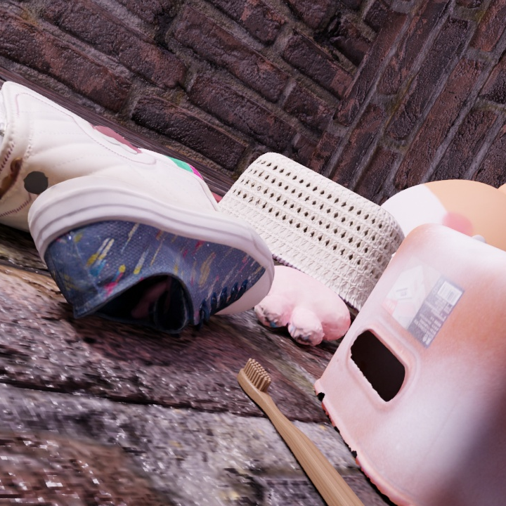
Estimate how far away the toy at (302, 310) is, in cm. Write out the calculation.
Opposite edges: (270, 289), (348, 329)
Physical size ~ 8.6 cm
Size in pixels = sqrt((348 - 270)**2 + (329 - 289)**2) = 88 px
Focal length ~ 640 px
Depth = focal length * physical size / size in pixels = 640 * 8.6 / 88 = 62.5 cm
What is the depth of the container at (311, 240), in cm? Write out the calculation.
Opposite edges: (239, 177), (385, 268)
Physical size ~ 21.1 cm
Size in pixels = sqrt((385 - 239)**2 + (268 - 177)**2) = 172 px
Depth = focal length * physical size / size in pixels = 640 * 21.1 / 172 = 78.5 cm
